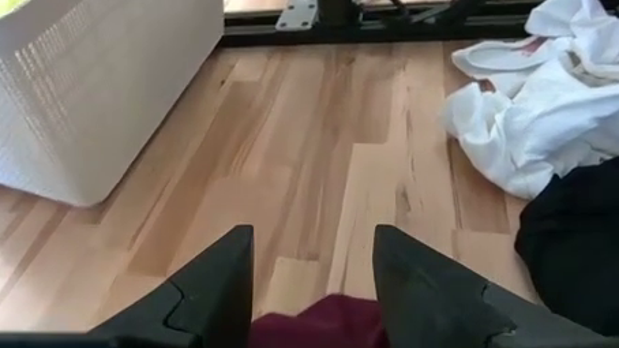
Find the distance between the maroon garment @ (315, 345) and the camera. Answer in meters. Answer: 0.275 meters
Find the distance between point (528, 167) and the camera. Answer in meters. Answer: 0.361 meters
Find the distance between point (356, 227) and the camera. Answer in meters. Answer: 0.373 meters
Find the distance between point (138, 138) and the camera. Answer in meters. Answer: 0.452 meters
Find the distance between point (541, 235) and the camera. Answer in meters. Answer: 0.325 meters
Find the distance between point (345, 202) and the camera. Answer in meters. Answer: 0.394 meters
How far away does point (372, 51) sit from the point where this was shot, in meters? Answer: 0.577 meters
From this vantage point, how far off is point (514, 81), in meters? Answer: 0.484 meters
